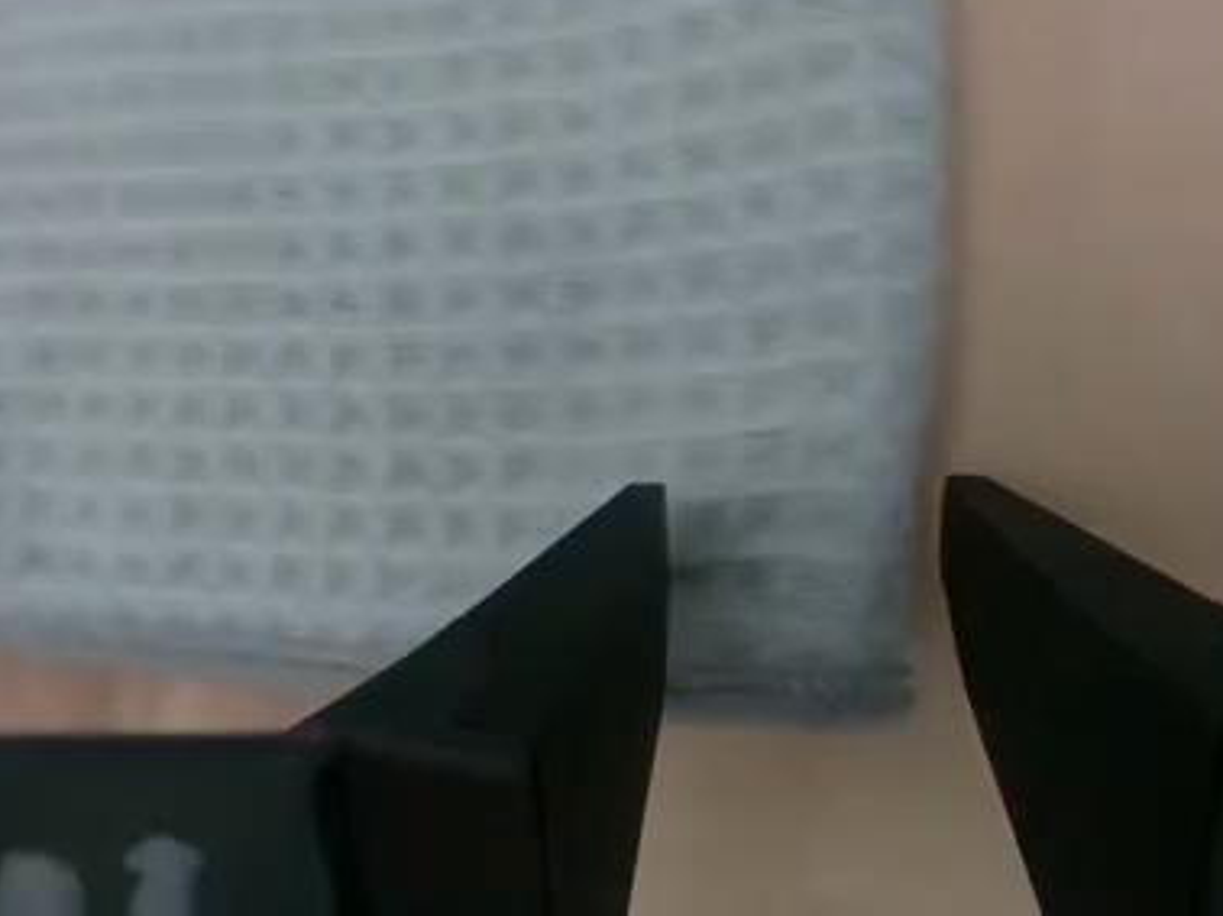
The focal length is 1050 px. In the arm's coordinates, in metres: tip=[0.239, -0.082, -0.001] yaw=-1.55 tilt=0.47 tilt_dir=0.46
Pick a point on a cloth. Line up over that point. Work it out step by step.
Cloth: pixel (321, 160)
Where the gripper would land: (807, 520)
Offset right in the picture ≈ -0.061 m
Offset up in the picture ≈ 0.044 m
Picture right, in the arm's axes = (cos(yaw), sin(yaw)) = (cos(-1.55), sin(-1.55)) = (0.021, -1.000)
Picture up, in the arm's axes = (-sin(yaw), cos(yaw)) = (1.000, 0.021)
Move = offset right × picture right + offset up × picture up = -0.061 × (0.021, -1.000) + 0.044 × (1.000, 0.021) = (0.043, 0.062) m
New position = tip + move = (0.239, -0.082) + (0.043, 0.062) = (0.282, -0.020) m
Distance to move = √(0.043² + 0.062²) = 0.075 m
Lined up to begin with (within 0.02 m)? 0.075 ≥ 0.02, so no
